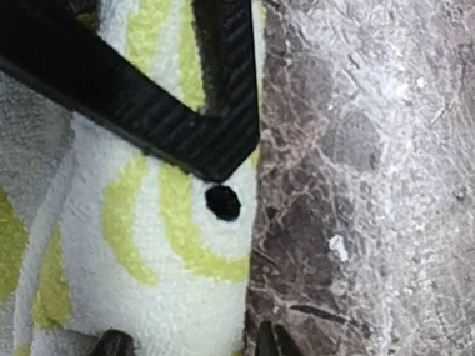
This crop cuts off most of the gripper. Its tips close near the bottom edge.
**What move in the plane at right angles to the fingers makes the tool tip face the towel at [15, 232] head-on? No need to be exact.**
51 millimeters to the left / 13 millimeters up

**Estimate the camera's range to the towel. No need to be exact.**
111 millimeters

